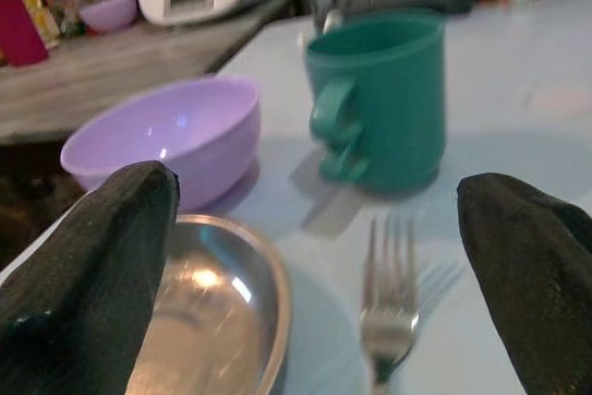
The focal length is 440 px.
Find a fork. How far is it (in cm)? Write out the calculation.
Pixel: (385, 320)
Endpoints: (360, 320), (419, 320)
Size in the image = 419 - 360 = 59 px
True size ~ 2.5 cm
Distance from the camera = focal length * true size / size in the image = 440 * 2.5 / 59 = 18.6 cm
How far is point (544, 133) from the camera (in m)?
0.297
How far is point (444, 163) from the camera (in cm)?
29.2
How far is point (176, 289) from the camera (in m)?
0.237
